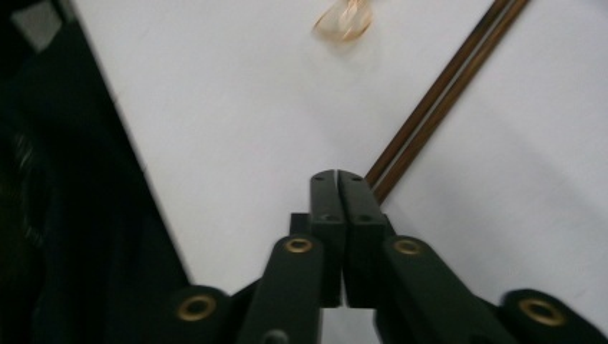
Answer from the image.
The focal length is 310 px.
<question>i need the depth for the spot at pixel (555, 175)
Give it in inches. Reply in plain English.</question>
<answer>The estimated depth of the spot at pixel (555, 175) from the camera is 5 in.</answer>
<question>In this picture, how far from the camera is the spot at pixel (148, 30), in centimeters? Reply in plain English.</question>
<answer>The estimated depth of the spot at pixel (148, 30) from the camera is 19 cm.</answer>
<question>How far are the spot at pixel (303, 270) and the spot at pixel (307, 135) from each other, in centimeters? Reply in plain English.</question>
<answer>Straight-line distance, the spot at pixel (303, 270) to the spot at pixel (307, 135): 9 cm.</answer>
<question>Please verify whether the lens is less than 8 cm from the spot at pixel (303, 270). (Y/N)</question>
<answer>Y</answer>
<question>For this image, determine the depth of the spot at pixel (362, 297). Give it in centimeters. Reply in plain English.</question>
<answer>The spot at pixel (362, 297) has a depth from the camera of 8 cm.</answer>
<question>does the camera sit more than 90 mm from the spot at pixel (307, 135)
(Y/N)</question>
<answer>Y</answer>
